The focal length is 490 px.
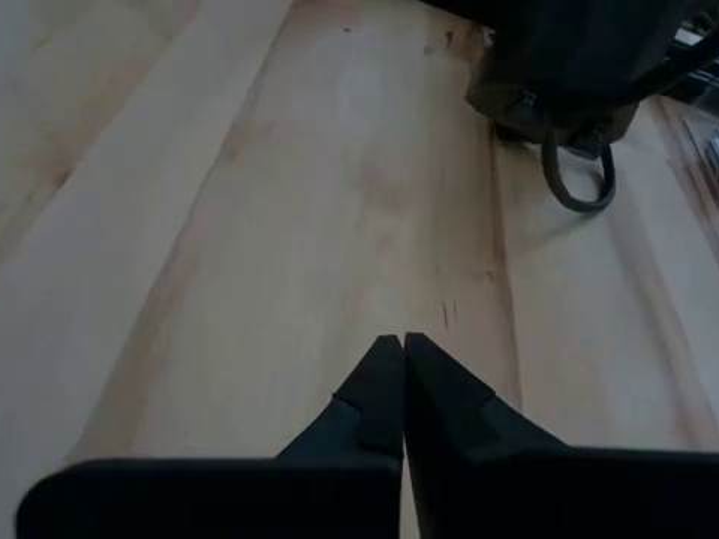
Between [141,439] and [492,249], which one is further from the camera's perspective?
[492,249]

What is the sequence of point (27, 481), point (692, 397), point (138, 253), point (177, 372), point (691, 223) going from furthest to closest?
point (691, 223) → point (692, 397) → point (138, 253) → point (177, 372) → point (27, 481)

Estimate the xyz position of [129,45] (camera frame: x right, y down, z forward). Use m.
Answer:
(-0.113, -0.110, 0.234)

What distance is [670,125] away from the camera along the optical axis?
0.375 metres

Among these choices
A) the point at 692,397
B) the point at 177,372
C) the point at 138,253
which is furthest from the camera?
the point at 692,397

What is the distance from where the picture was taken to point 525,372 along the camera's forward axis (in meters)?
0.190

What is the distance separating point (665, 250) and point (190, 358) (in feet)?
0.832

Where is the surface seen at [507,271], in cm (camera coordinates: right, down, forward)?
(6.6, 0.1, 22.1)

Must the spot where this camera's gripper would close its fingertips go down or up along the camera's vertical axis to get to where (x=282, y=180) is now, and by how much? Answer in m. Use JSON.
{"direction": "up", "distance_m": 0.058}

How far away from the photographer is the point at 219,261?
17.7 cm

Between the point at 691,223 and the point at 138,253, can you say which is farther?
the point at 691,223

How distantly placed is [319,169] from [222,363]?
4.15 inches

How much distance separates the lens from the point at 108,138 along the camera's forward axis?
195mm

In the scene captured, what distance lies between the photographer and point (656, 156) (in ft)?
1.105

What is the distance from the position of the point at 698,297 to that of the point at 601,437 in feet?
0.397

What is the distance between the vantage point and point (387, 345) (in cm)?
9.9

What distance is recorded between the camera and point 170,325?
0.156 m

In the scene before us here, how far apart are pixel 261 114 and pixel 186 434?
156mm

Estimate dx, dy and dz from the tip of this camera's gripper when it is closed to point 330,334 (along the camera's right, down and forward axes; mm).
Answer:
(-18, 4, 64)

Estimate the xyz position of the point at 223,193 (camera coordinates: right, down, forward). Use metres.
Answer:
(-0.055, -0.031, 0.197)

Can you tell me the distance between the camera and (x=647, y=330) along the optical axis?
227 millimetres

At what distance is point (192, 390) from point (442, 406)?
0.325 ft

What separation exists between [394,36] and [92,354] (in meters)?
0.275

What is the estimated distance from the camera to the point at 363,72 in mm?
285

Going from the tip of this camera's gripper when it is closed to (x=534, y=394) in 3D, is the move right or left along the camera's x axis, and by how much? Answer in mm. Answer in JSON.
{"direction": "right", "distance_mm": 58}

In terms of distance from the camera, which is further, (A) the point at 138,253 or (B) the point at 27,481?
(A) the point at 138,253

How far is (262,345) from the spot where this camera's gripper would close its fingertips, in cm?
6.6
